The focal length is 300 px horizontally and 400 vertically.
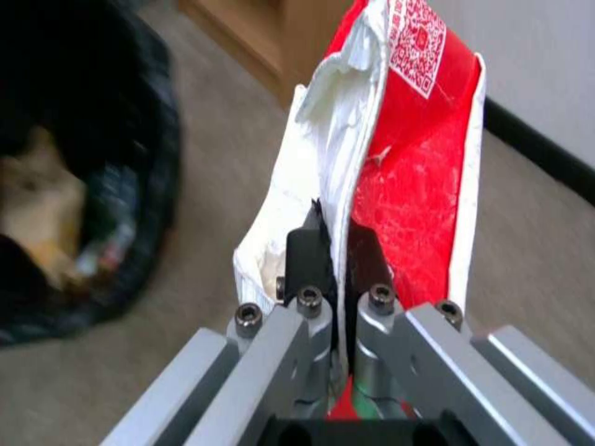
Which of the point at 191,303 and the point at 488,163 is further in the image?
the point at 488,163

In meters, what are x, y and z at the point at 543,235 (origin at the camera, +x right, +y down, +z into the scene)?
(0.474, 0.018, 0.578)

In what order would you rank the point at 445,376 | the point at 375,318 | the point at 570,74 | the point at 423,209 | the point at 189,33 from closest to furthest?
1. the point at 445,376
2. the point at 375,318
3. the point at 423,209
4. the point at 570,74
5. the point at 189,33

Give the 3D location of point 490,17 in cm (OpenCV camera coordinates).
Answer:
(37.9, -30.5, 59.0)

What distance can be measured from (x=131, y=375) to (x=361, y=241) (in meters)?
0.41

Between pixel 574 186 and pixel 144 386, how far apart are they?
33.48 inches

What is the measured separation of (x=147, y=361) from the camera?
418 mm

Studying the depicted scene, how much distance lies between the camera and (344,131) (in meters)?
0.12

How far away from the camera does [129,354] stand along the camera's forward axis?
1.379 ft

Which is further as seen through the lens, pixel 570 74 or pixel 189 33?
pixel 189 33

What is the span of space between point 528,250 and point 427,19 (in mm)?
568

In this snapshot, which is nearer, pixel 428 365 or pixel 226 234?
pixel 428 365

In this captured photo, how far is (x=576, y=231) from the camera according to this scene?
58.8 centimetres

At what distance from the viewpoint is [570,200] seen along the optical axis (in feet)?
2.04

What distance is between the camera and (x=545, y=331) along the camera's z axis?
1.612 feet

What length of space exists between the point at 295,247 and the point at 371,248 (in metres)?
0.03

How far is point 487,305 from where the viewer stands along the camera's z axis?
50.3 cm

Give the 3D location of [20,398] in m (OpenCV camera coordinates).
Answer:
(-0.357, 0.169, 0.385)

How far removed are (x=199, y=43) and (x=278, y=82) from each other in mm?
238

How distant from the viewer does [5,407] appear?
0.38 m

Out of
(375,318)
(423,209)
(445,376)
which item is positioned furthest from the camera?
(423,209)

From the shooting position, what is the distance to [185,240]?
504 millimetres

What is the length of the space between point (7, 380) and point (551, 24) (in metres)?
0.94
